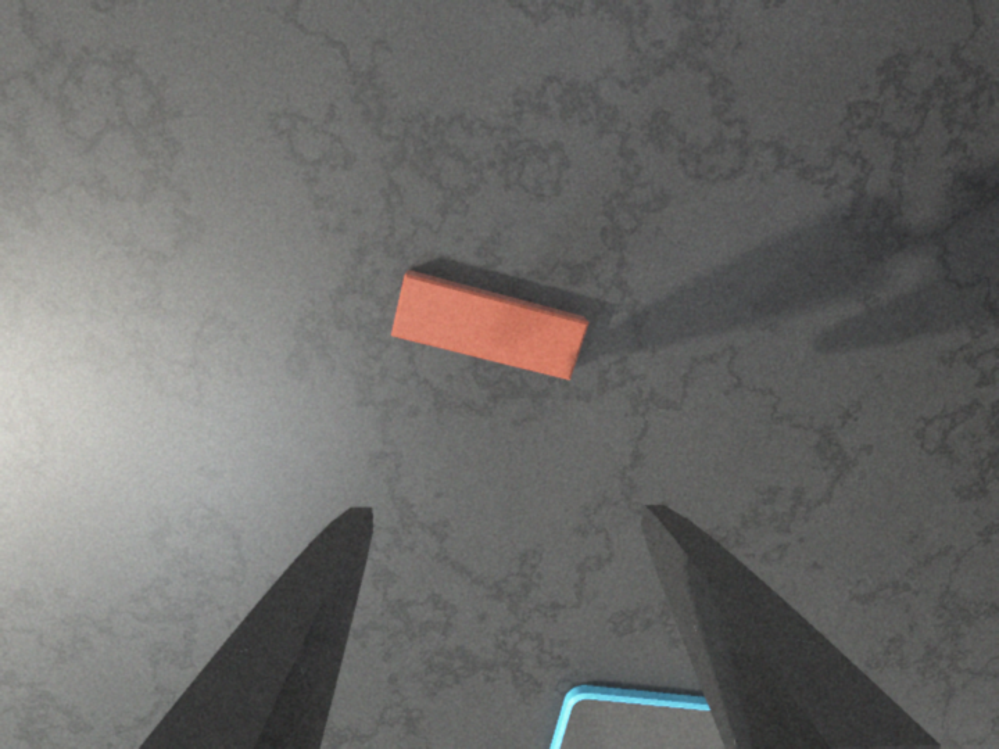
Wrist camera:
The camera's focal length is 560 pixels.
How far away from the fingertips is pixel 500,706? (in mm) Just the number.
193

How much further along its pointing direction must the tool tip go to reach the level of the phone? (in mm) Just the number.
80

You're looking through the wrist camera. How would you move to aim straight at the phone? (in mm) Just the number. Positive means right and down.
[+75, +178]

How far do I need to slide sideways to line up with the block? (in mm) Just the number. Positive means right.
-5

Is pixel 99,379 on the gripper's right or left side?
left

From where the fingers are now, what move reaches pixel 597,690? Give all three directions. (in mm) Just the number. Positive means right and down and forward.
[+54, +160, +83]

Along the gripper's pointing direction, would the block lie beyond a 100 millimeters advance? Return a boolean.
false

